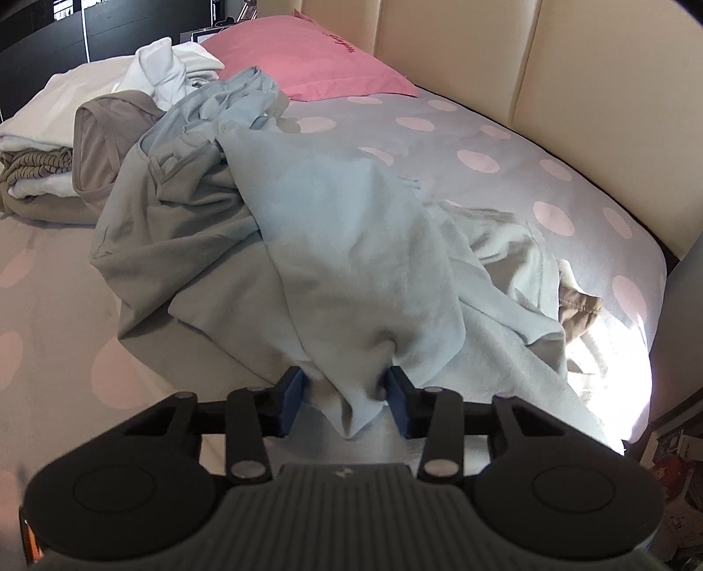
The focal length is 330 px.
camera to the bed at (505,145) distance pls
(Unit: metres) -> 0.526 metres.
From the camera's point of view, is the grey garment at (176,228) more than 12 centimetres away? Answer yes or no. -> Yes.
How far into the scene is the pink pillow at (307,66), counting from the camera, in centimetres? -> 56.6 centimetres.
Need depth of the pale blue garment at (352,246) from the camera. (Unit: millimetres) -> 195 millimetres.
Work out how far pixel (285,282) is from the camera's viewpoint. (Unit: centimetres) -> 18.2 centimetres.
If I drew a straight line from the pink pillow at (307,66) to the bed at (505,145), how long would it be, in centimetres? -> 43.1 centimetres.
